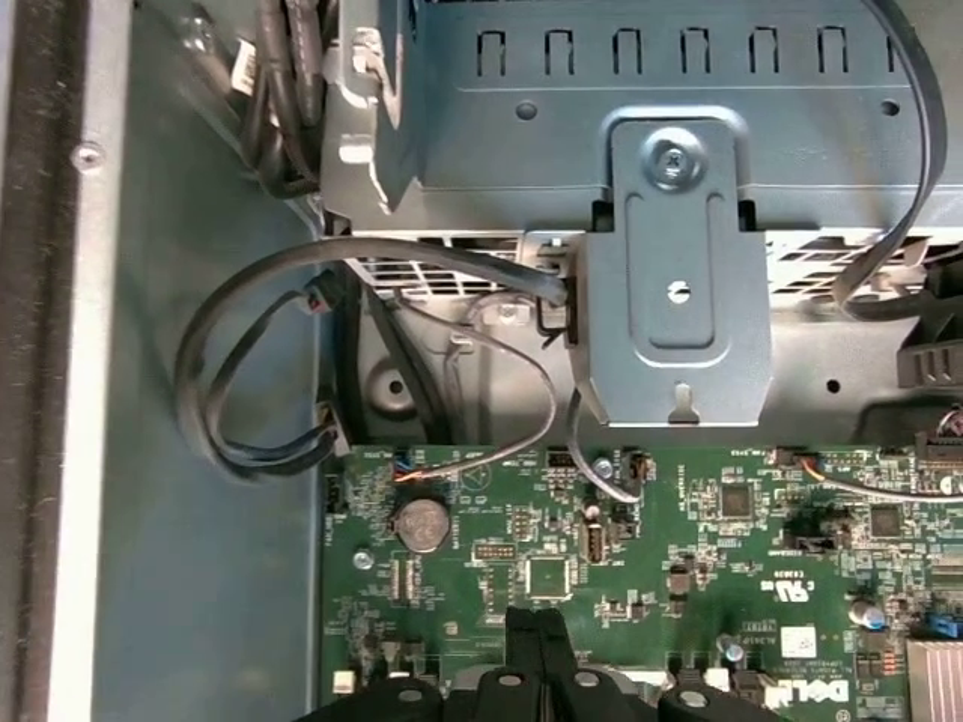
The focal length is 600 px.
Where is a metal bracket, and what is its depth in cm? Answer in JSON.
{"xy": [673, 349], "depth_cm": 15.6}
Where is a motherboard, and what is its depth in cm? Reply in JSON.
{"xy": [750, 578], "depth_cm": 23.0}
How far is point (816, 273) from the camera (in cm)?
21.0
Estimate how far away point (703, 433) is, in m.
0.246
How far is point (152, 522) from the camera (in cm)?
12.4
